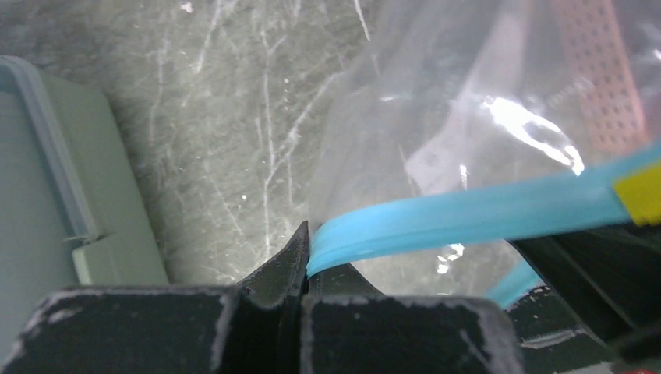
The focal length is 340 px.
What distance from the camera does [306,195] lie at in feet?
1.31

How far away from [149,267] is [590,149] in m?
0.51

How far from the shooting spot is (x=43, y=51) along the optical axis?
0.39 m

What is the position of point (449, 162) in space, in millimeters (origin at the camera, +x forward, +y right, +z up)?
(383, 136, 30)

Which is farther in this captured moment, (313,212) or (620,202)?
(313,212)

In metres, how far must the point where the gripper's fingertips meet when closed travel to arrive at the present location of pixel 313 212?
0.26

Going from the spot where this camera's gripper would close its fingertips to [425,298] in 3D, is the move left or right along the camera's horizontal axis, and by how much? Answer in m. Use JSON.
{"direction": "right", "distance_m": 0.016}

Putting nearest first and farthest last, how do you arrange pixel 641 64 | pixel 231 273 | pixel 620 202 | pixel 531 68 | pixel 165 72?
pixel 620 202
pixel 641 64
pixel 531 68
pixel 165 72
pixel 231 273

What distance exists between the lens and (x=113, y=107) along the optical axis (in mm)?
394

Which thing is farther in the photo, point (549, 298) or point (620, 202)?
point (549, 298)

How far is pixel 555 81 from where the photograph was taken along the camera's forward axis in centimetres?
35.7

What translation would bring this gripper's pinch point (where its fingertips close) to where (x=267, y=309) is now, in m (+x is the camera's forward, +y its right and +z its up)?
(-0.108, -0.002, 0.003)

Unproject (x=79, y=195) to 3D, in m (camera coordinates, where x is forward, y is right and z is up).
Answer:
(0.296, -0.222, -0.006)

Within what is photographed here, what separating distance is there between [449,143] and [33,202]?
1.310ft

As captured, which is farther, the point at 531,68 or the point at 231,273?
the point at 231,273

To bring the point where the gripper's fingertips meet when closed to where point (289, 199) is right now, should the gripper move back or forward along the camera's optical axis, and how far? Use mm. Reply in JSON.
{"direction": "forward", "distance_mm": 252}

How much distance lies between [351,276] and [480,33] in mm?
368

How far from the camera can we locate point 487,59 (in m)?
0.36

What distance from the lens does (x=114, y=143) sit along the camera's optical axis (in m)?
0.38

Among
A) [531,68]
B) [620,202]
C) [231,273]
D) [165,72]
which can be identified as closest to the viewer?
[620,202]

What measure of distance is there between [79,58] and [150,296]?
47.5cm

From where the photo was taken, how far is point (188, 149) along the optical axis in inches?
15.66

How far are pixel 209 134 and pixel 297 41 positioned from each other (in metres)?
0.15

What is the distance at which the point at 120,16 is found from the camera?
0.38 m

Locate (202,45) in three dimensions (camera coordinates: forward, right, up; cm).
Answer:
(37.8, -14.4, 16.2)

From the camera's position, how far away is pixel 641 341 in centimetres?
11.9

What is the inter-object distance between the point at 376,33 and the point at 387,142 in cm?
11.8
